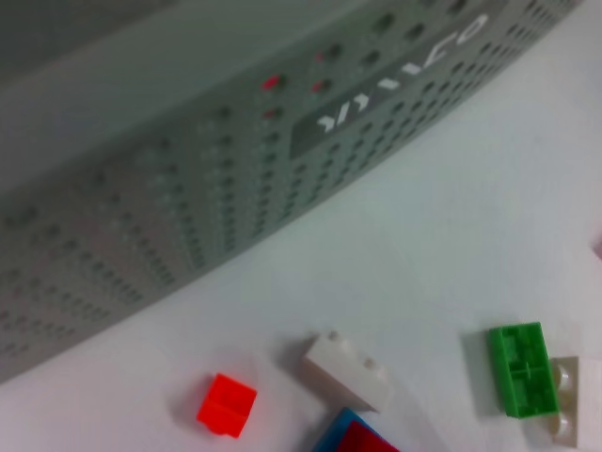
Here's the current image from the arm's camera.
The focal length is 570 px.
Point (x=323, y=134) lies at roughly 12.5 cm from the camera.
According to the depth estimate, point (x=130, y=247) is 11.8 cm from the camera.
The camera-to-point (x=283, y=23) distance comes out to 6.2 cm.
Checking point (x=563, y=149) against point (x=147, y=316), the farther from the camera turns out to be point (x=563, y=149).
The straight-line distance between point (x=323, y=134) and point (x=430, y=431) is 13.2 cm.
